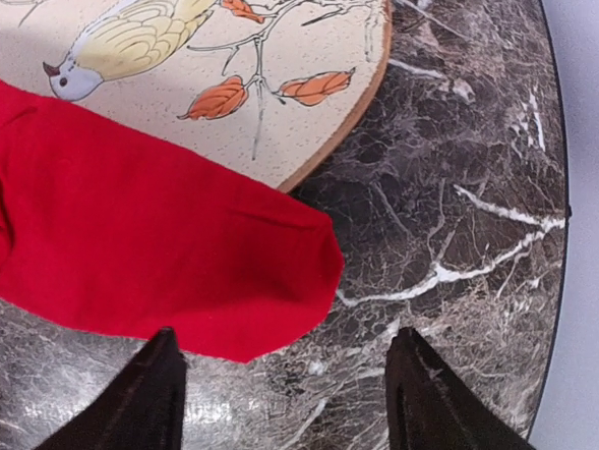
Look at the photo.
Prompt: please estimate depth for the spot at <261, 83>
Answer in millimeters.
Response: 133mm

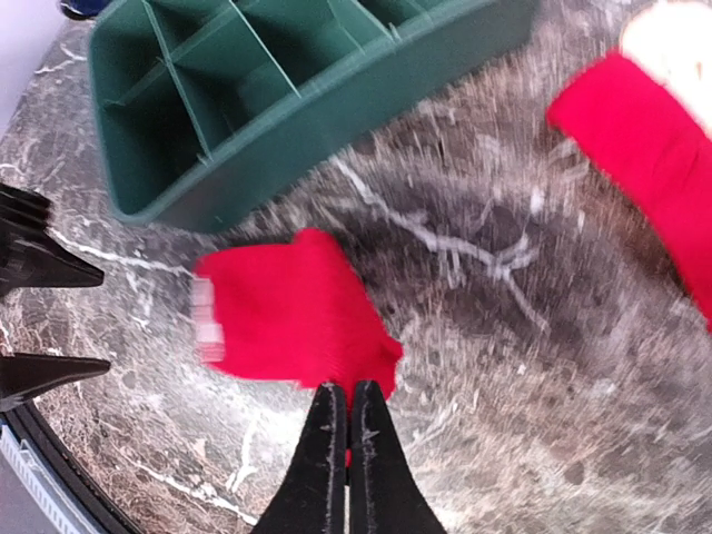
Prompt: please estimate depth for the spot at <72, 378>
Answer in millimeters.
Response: 171mm

